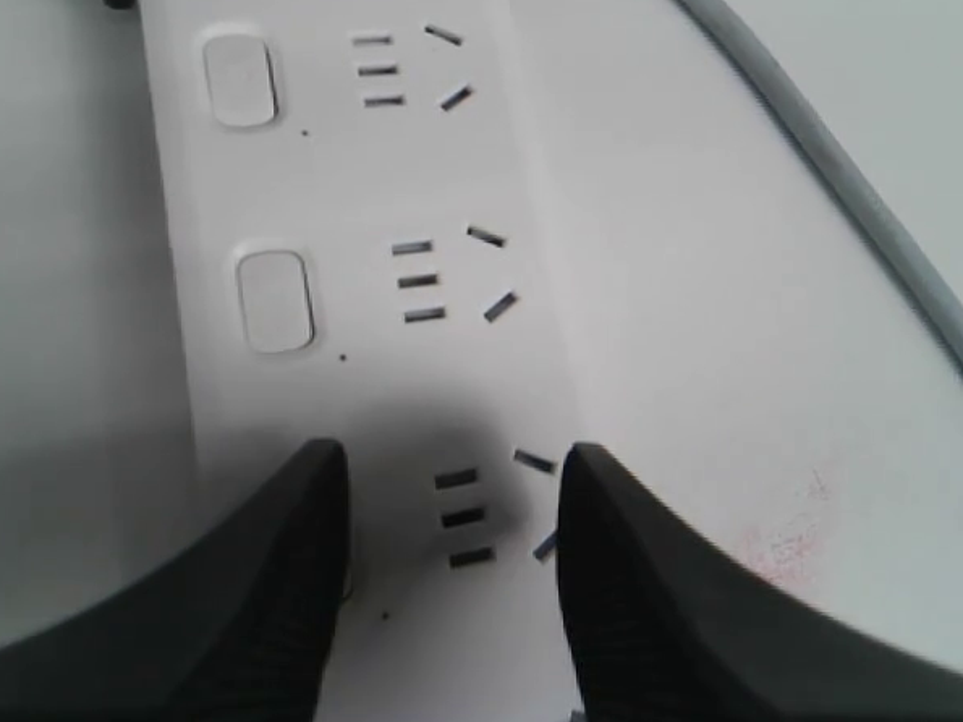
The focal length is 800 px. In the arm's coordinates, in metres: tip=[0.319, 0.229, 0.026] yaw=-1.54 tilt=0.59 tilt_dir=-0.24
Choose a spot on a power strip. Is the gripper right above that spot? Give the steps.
Power strip: at (364, 285)
Where the gripper would land: (438, 536)
Error right in the image ≈ -0.014 m
Error up in the image ≈ 0.042 m
Image right, in the arm's axes = (cos(yaw), sin(yaw)) = (cos(-1.54), sin(-1.54)) = (0.031, -1.000)
Image up, in the arm's axes = (-sin(yaw), cos(yaw)) = (1.000, 0.031)
Move = error right · image right + error up · image up = -0.014 · (0.031, -1.000) + 0.042 · (1.000, 0.031) = (0.042, 0.015) m
New position = tip + move = (0.319, 0.229) + (0.042, 0.015) = (0.361, 0.244) m
Length of the move = √(0.042² + 0.015²) = 0.045 m
Lined up (within 0.02 m)? 0.045 ≥ 0.02, so no
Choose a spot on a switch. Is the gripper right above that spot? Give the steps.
Switch: at (238, 68)
Where the gripper would land: (438, 536)
Error right in the image ≈ -0.038 m
Error up in the image ≈ 0.081 m
Image right, in the arm's axes = (cos(yaw), sin(yaw)) = (cos(-1.54), sin(-1.54)) = (0.031, -1.000)
Image up, in the arm's axes = (-sin(yaw), cos(yaw)) = (1.000, 0.031)
Move = error right · image right + error up · image up = -0.038 · (0.031, -1.000) + 0.081 · (1.000, 0.031) = (0.080, 0.041) m
New position = tip + move = (0.319, 0.229) + (0.080, 0.041) = (0.399, 0.270) m
Length of the move = √(0.080² + 0.041²) = 0.090 m
Lined up (within 0.02 m)? 0.090 ≥ 0.02, so no
